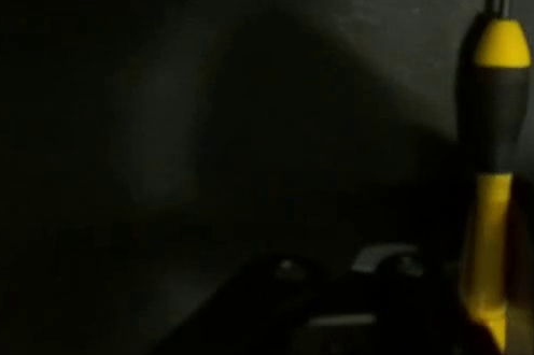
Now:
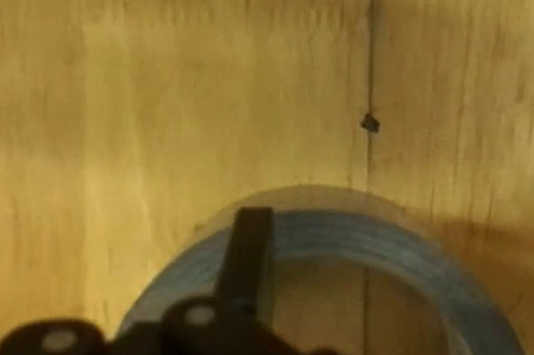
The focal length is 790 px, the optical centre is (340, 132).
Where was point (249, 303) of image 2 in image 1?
on the gripper
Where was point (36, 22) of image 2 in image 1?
out of view
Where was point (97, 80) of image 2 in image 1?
out of view
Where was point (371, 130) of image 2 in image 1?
out of view
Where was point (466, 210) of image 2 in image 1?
out of view
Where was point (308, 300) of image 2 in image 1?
out of view
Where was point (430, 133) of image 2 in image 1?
out of view
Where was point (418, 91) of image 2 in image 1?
out of view
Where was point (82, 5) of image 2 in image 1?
out of view
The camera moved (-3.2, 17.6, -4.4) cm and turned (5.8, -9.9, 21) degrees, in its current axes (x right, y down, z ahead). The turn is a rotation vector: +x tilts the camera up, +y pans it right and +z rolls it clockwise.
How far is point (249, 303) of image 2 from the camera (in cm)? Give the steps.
Same point in image 1: it moves with the camera, so can't triangulate
Depth ≈ 12.3 cm
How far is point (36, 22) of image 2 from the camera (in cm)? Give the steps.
Same point in image 1: out of view, so can't triangulate
Depth ≈ 21.1 cm
